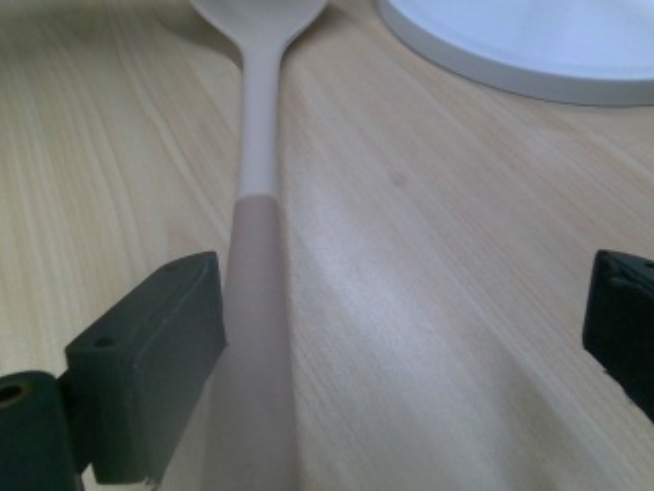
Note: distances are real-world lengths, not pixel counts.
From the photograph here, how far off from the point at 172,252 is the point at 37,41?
168 millimetres

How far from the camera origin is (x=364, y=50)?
0.683 feet

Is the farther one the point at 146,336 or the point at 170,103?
the point at 170,103

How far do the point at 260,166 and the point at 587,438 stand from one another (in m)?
0.14

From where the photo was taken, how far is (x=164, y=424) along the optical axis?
7.3 centimetres

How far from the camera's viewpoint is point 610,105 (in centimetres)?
17.1

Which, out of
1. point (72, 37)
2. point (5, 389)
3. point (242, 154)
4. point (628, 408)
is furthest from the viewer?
point (72, 37)

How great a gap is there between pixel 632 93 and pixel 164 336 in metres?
0.19

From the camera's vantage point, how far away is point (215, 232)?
160 millimetres

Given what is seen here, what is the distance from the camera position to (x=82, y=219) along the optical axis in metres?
0.17

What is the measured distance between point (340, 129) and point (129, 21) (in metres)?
0.15

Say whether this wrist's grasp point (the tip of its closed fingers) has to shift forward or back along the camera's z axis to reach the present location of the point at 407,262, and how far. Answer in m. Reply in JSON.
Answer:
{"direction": "forward", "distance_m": 0.032}

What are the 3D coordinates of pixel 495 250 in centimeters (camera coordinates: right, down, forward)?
(5.6, 0.2, 14.2)

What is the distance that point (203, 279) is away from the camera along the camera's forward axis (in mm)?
89

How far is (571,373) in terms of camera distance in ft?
0.39

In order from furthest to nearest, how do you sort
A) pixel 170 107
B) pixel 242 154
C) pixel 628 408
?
pixel 170 107, pixel 242 154, pixel 628 408

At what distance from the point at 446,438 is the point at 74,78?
22.6 cm

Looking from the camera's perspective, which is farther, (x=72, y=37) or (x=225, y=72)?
(x=72, y=37)

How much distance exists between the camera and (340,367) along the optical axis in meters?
0.13

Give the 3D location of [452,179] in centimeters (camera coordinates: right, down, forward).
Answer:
(4.6, -2.4, 16.0)

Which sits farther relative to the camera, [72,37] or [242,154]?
[72,37]

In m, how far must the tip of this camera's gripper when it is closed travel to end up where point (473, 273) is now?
0.04

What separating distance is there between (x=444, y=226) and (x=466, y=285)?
0.077ft

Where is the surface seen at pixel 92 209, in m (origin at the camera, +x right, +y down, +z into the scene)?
(-0.087, -0.013, 0.172)

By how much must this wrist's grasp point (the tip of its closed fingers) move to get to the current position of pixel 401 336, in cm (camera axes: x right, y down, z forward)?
(0.4, 2.0, 1.9)

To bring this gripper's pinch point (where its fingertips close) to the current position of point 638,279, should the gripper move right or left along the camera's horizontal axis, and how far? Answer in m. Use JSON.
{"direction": "right", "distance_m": 0.038}

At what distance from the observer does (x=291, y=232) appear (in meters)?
0.16
